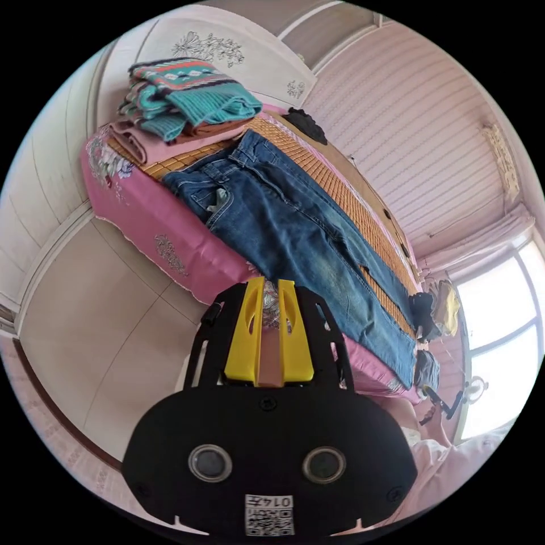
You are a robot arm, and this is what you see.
**Between the surface at (171,174) and the surface at (275,160), which is at greater depth? Reply in plain English.**
The surface at (275,160) is the farther one.

**Between the surface at (290,226) and the surface at (405,211), which is at greater depth? Reply in plain English.**
The surface at (405,211) is the farther one.

**Between the surface at (141,325) and the surface at (298,200), which is at greater depth? Reply in plain English.**
The surface at (141,325) is the farther one.

**Depth to the surface at (351,258), please. Reply in plain English.**
I'd estimate 17.4in.

**How far do you reckon the surface at (275,160) is from the surface at (171,174)? Reply in plain English.**
My estimate is 13.6in.

**How far is the surface at (405,211) from the surface at (351,258)? Reply in plain English.**
~82.9in

